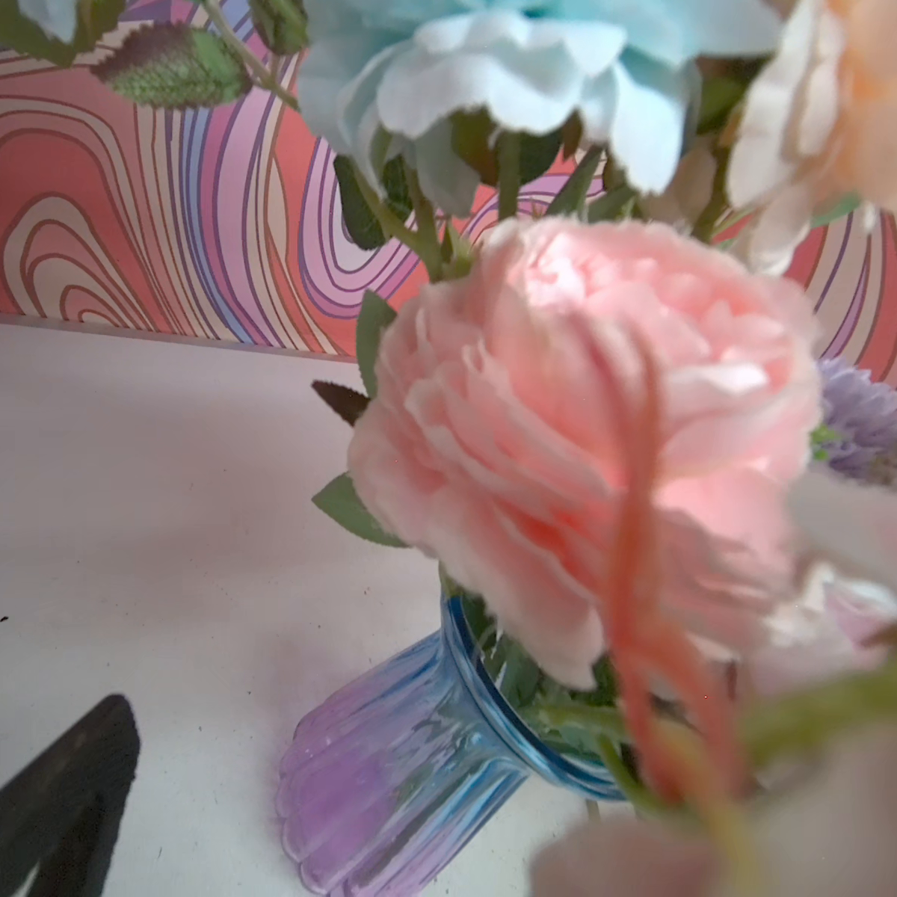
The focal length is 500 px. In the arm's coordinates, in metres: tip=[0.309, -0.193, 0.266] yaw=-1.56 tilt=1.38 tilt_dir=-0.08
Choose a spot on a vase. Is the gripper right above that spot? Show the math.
Vase: at (410, 755)
Going straight down, the gripper lands: below the picture
Error right in the picture ≈ 0.073 m
Error up in the picture ≈ 0.048 m
Picture right, in the arm's axes = (cos(yaw), sin(yaw)) = (cos(-1.56), sin(-1.56)) = (0.011, -1.000)
Picture up, in the arm's axes = (-sin(yaw), cos(yaw)) = (1.000, 0.011)
Move = error right × picture right + error up × picture up = 0.073 × (0.011, -1.000) + 0.048 × (1.000, 0.011) = (0.049, -0.072) m
Goal = tip + move = (0.309, -0.193) + (0.049, -0.072) = (0.358, -0.265) m
Distance to move = √(0.049² + (-0.072)²) = 0.087 m
Lined up (within 0.02 m)? 0.087 ≥ 0.02, so no
